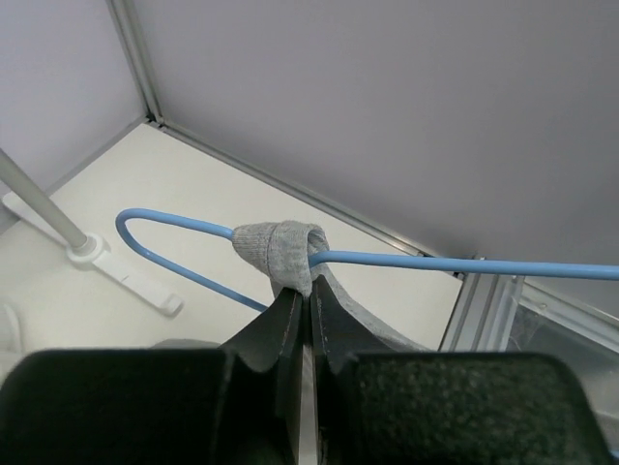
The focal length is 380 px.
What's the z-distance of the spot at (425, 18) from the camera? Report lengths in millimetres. 435 mm
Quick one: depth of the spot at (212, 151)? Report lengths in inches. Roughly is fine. 31 in
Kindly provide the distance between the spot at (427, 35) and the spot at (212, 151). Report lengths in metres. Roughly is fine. 0.49 m
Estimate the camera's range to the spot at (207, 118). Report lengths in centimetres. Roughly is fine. 77 cm
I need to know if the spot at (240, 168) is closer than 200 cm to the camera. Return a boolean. true
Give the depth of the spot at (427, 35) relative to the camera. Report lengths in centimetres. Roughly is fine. 45 cm
